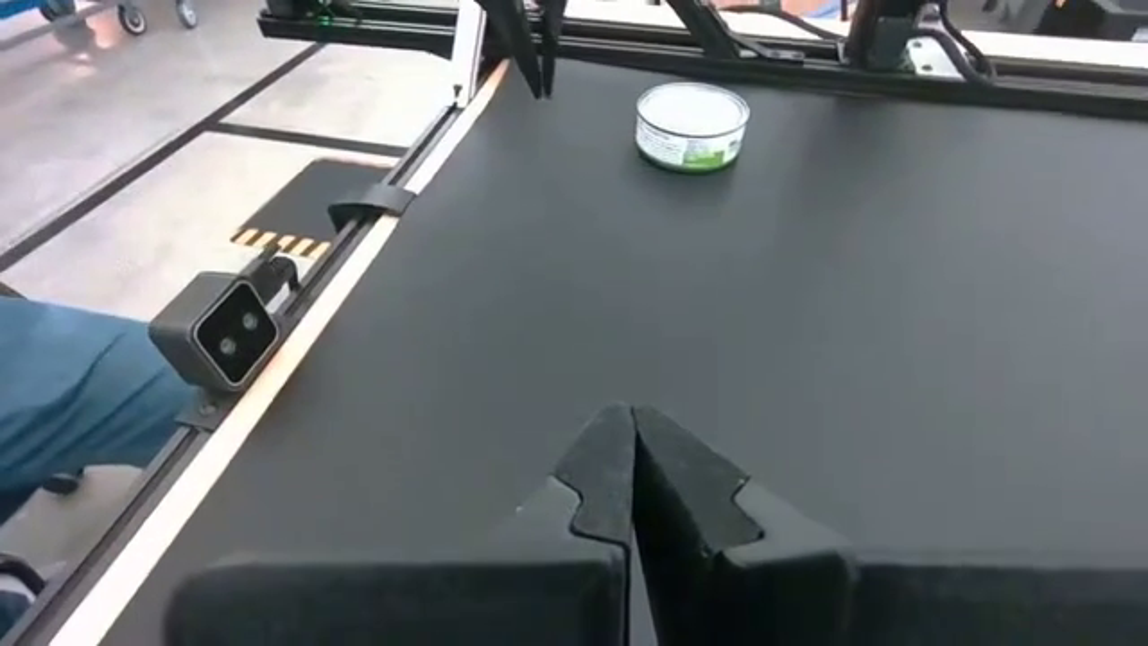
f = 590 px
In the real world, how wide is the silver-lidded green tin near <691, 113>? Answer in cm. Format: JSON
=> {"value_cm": 8.1}
